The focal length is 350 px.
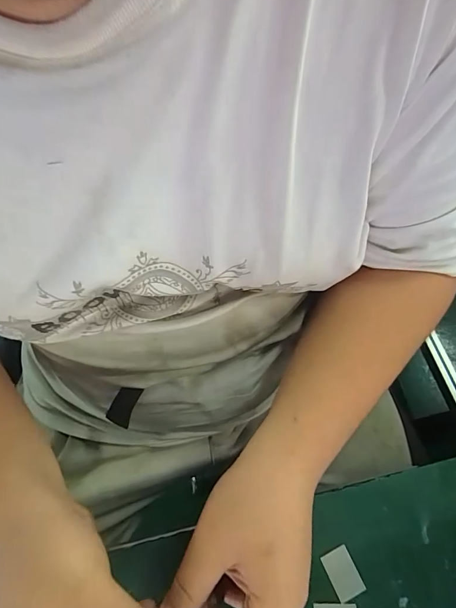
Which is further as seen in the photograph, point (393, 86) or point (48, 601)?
point (48, 601)

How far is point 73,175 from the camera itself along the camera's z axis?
0.169m

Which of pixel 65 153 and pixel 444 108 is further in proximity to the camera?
pixel 444 108

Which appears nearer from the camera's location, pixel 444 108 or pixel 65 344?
pixel 444 108

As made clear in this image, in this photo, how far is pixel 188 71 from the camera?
0.149 metres

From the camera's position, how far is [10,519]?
0.214 m

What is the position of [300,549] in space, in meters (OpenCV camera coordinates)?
(0.045, 0.152, 0.214)

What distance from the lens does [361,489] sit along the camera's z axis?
29.8cm

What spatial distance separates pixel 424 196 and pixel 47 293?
0.244 m

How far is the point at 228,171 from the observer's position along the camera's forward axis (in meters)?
0.179

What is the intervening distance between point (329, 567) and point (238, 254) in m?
0.251

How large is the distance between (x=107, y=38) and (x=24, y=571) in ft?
0.875

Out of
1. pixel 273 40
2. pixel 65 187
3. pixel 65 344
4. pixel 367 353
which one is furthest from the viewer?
pixel 65 344

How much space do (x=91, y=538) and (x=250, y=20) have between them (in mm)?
282

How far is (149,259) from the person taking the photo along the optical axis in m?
0.210

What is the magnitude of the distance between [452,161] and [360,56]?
0.323 ft

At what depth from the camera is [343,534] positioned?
27.7cm

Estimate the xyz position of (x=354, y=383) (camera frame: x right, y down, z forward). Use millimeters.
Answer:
(86, 54, 238)

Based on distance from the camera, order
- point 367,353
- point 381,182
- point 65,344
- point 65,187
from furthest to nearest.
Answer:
point 65,344, point 367,353, point 381,182, point 65,187

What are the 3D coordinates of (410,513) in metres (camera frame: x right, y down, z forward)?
(0.151, 0.173, 0.286)

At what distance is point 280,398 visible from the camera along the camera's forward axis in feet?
0.869

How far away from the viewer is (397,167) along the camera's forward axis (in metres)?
0.209

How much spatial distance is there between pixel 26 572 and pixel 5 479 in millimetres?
64
